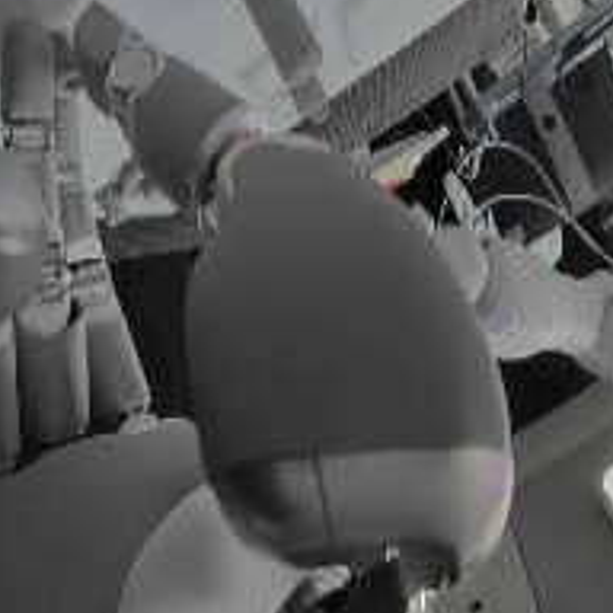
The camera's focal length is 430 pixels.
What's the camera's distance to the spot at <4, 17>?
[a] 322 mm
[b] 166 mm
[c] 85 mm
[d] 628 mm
[c]
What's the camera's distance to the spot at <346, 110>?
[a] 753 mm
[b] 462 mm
[b]
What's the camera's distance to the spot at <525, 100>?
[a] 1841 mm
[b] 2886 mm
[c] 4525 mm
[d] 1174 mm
[d]
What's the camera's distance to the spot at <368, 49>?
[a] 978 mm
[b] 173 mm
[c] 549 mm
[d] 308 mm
[d]
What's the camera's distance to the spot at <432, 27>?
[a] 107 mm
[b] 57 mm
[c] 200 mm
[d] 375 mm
[d]
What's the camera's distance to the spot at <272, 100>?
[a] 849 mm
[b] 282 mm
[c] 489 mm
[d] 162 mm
[b]
